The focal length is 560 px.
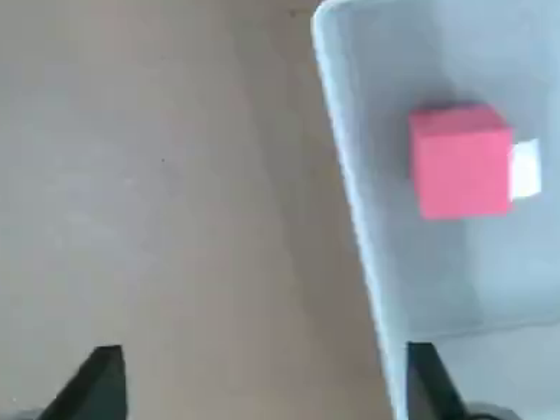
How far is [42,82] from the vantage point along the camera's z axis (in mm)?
435

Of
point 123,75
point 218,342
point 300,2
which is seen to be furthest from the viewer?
point 218,342

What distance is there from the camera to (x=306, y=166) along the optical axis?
1.448 ft

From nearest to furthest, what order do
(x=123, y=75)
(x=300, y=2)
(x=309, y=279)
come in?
(x=300, y=2), (x=123, y=75), (x=309, y=279)

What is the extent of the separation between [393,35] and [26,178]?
32.1 cm

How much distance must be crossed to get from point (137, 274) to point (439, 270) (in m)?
0.261

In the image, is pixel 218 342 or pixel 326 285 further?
pixel 218 342

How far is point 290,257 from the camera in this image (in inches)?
18.85

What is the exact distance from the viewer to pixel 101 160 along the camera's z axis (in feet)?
1.506

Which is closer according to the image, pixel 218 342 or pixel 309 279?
pixel 309 279

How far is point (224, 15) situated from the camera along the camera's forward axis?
397mm

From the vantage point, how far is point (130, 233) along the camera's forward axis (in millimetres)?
486

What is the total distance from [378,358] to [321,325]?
0.062 m

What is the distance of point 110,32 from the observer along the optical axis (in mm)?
412

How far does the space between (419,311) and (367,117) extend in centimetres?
18.1

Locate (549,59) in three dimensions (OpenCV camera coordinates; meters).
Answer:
(0.194, -0.108, 0.386)

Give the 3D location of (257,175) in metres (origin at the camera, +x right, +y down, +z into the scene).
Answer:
(-0.018, -0.028, 0.450)

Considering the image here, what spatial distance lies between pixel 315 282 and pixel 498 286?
0.507ft

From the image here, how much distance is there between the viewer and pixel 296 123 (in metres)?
0.427

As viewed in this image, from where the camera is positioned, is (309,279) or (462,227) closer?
(462,227)

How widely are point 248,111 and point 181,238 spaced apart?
0.129 meters

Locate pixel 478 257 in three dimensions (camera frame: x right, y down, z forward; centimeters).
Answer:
(16.4, 3.9, 46.1)

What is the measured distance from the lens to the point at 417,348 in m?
0.139
